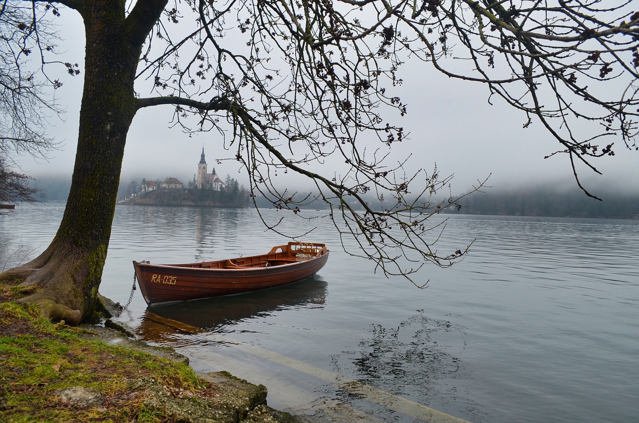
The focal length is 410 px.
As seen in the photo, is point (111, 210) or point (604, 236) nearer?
point (111, 210)

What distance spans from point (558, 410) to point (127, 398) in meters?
7.35

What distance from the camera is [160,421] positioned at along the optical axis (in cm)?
319

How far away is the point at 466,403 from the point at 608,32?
6722 millimetres

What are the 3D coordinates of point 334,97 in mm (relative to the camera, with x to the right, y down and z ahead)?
(175, -1353, 4852)

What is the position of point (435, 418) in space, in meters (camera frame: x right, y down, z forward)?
(1.73, 3.11, 6.14)

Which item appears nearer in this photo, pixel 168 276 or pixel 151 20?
pixel 151 20

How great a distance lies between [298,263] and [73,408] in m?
14.1

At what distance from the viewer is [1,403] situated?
3.01 metres

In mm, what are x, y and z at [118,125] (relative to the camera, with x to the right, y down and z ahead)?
(-3148, -1338, 6391)

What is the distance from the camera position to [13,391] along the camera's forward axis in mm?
3229

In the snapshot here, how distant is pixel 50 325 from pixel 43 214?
79.9 m

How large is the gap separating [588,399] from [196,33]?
400 inches

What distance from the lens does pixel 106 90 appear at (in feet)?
20.5

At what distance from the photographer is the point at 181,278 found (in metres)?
13.1

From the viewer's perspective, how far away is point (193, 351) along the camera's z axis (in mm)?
8406

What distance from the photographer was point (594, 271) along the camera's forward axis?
24.5 m

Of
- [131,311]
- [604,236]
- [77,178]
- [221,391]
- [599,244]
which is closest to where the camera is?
[221,391]

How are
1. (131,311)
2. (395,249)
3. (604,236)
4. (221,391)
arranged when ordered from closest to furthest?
(221,391) → (131,311) → (395,249) → (604,236)

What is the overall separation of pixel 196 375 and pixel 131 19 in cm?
538

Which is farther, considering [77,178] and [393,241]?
[77,178]

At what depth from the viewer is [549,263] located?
28.0 m

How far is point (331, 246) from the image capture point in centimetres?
3597
